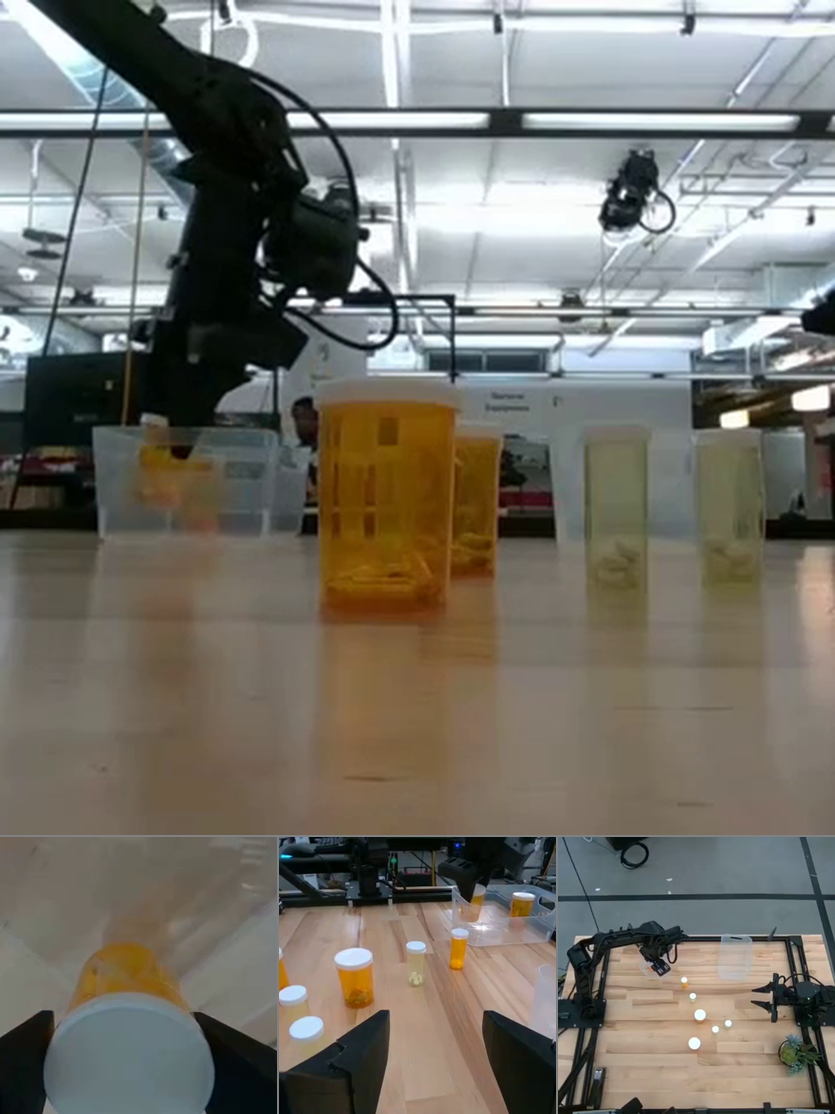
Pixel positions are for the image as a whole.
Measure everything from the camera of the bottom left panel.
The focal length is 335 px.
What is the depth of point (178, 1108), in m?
0.084
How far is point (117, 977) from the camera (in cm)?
9.8
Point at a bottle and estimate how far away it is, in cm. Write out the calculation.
Pixel: (128, 1054)
Opposite edges: (64, 1016), (213, 1086)
Span in pixels = sqrt((213 - 64)^2 + (1086 - 1016)^2) = 165 px
Real span ≈ 4.1 cm
Depth = focal length * real span / span in pixels = 335 * 4.1 / 165 = 8.3 cm
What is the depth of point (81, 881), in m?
0.155
